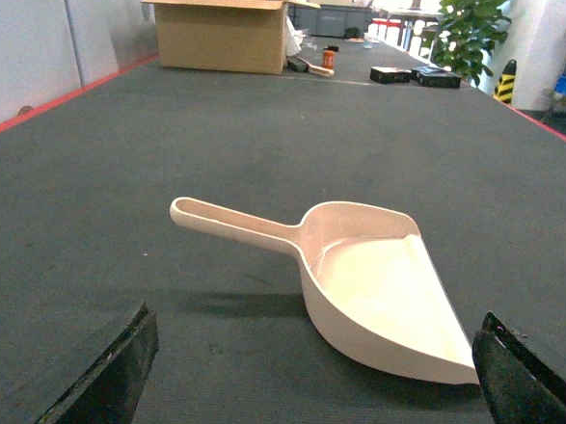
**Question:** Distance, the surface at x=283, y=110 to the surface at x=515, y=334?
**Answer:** 101.9 cm

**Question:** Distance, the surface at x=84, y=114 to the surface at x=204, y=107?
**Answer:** 29.1 cm

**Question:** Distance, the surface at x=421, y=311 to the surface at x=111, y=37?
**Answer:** 141.9 cm

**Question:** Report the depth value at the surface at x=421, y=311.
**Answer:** 38.7 cm

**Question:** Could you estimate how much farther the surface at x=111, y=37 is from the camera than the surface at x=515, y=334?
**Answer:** 127.8 cm

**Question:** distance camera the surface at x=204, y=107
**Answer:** 103.6 cm

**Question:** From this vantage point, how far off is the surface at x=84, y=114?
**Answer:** 93.2 cm

